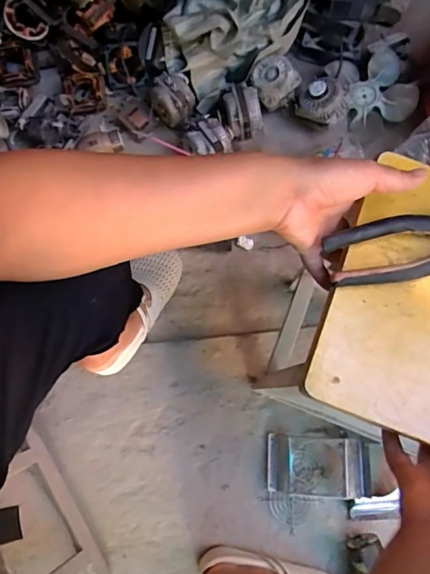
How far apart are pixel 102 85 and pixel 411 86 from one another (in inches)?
24.02

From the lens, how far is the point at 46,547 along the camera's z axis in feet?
2.473

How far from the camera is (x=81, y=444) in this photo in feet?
2.560

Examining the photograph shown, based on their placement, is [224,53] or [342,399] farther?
[224,53]

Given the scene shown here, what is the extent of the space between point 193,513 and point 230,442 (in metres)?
0.127

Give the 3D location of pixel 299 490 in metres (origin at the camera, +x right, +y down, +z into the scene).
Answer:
(0.137, 0.330, 0.748)

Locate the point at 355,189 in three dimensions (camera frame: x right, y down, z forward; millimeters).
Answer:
(105, -73, 345)

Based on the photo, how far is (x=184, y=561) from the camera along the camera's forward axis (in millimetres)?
743

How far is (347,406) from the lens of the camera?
0.366 metres

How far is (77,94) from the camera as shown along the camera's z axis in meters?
0.950

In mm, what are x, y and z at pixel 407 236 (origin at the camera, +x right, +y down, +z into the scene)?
(165, -43, 393)

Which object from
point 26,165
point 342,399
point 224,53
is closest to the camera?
point 26,165

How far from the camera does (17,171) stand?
11.16 inches

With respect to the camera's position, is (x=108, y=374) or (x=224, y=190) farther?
(x=108, y=374)

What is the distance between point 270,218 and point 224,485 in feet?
1.878

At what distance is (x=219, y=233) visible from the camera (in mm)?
340

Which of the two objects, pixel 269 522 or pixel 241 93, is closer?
pixel 269 522

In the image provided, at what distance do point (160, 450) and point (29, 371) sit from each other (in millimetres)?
468

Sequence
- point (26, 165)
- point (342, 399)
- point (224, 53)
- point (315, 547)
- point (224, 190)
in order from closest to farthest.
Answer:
1. point (26, 165)
2. point (224, 190)
3. point (342, 399)
4. point (315, 547)
5. point (224, 53)

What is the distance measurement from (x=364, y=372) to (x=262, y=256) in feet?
1.661

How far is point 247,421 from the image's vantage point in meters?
0.788

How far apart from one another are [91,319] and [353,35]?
83.9cm

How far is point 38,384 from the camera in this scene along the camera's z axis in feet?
1.253
